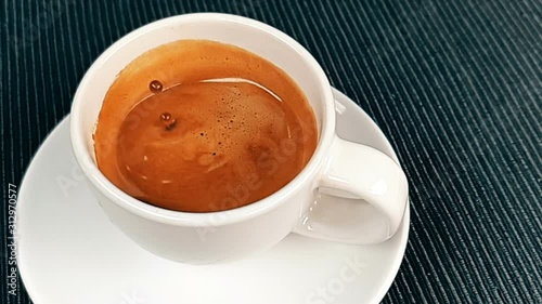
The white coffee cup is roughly 59 mm across.
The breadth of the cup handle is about 23 mm.
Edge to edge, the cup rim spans 62 mm.
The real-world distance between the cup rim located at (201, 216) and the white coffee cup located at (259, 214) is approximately 14 mm.
